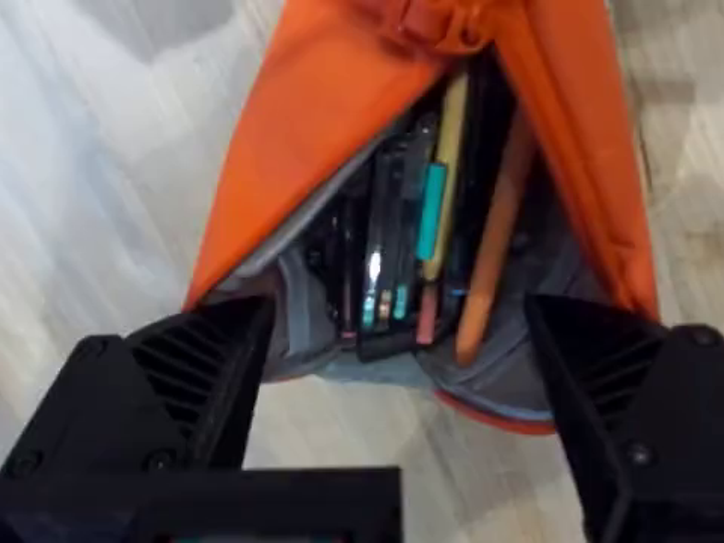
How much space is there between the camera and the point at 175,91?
0.827 feet

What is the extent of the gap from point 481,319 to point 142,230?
179 mm

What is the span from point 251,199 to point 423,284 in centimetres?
9.0

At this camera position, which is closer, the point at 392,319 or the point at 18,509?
the point at 18,509

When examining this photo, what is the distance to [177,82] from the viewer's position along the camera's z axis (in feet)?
0.82

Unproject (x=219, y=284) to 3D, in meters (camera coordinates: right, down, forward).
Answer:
(-0.046, 0.004, 0.182)

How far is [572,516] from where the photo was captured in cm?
30.3

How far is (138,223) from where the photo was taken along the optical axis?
0.29 meters

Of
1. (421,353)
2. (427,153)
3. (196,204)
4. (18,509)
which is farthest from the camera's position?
(196,204)

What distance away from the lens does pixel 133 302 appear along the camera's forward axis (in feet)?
1.02

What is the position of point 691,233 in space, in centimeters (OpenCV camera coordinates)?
(13.8, -1.6, 22.4)

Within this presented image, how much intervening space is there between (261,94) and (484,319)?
120 mm

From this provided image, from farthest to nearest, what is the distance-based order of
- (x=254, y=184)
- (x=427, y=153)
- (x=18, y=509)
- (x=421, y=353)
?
(x=421, y=353), (x=427, y=153), (x=254, y=184), (x=18, y=509)

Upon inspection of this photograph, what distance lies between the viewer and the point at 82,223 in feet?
0.97

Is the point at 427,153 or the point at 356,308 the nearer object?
the point at 427,153

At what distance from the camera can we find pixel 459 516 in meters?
0.32

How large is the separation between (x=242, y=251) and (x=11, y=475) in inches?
3.15

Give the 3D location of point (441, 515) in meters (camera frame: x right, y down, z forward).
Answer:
(0.047, 0.144, 0.325)

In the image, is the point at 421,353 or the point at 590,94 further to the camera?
the point at 421,353

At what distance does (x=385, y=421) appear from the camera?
305mm

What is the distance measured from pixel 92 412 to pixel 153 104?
0.17 meters

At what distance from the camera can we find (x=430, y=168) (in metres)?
0.20

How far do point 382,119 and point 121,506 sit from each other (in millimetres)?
110
